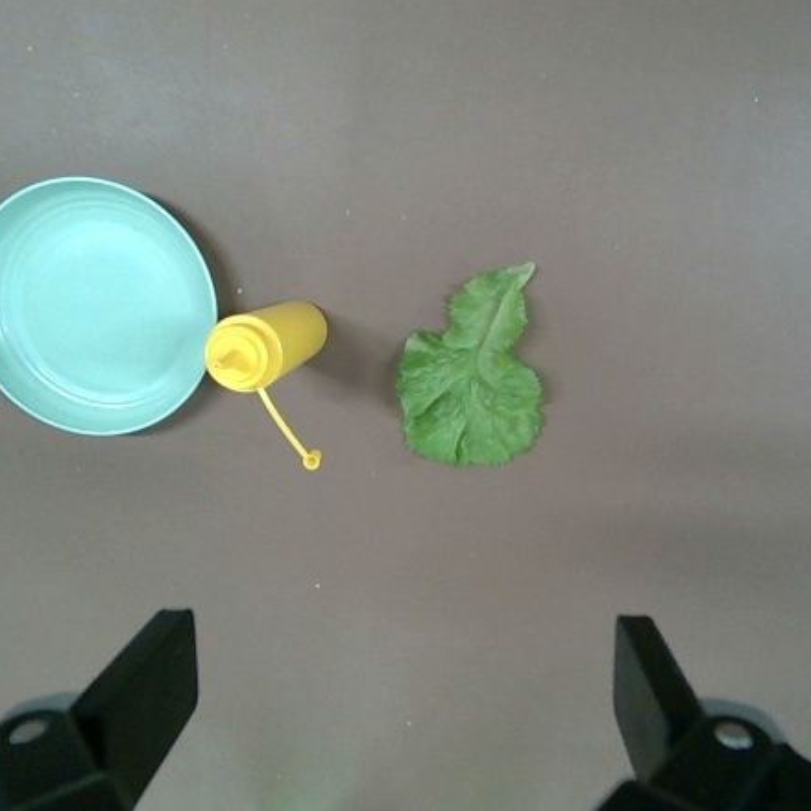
[INFO] distance, fingertips to the leaf @ (468, 396): 405 millimeters
[INFO] lateral gap from the gripper to the yellow squeeze bottle @ (255, 348): left by 106 millimeters
[INFO] the yellow squeeze bottle @ (255, 348) ahead of fingertips along the gripper's axis: 262 millimeters
[INFO] Image up/down needed from the gripper axis for the yellow squeeze bottle @ (255, 348): up
